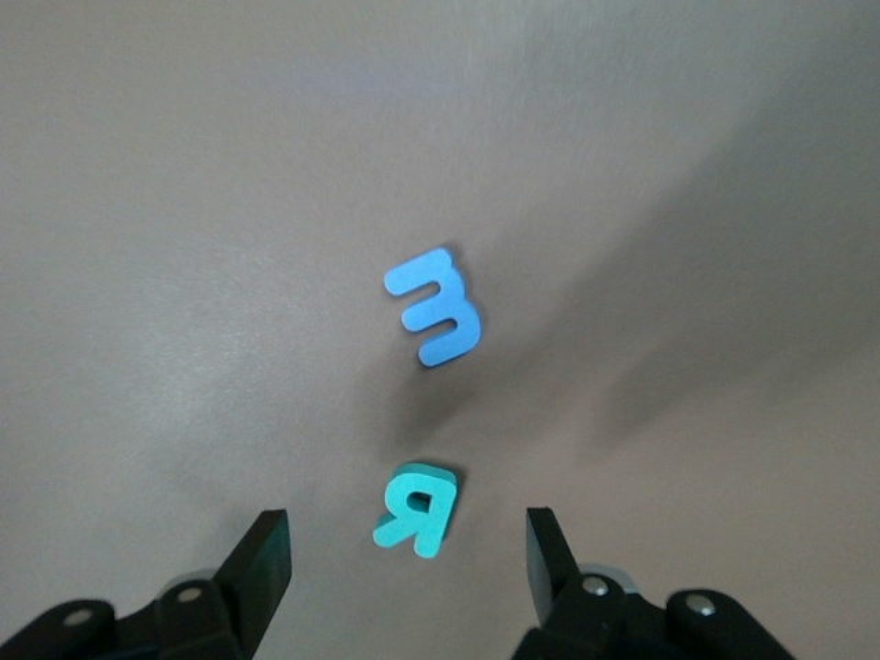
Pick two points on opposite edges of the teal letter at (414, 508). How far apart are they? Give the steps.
True span ≈ 2.5 cm
Edges: (385, 500), (449, 518)
Apparent span = sqrt((449 - 385)^2 + (518 - 500)^2) = 66 px
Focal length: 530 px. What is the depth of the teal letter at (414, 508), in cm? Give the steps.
Distance = focal length * true span / apparent span = 530 * 2.5 / 66 = 20.1 cm
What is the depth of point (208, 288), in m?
0.194
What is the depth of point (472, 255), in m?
0.187
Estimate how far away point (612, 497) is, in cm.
20.6
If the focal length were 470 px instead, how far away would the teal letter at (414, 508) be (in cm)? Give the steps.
Distance = focal length * true span / apparent span = 470 * 2.5 / 66 = 17.8 cm
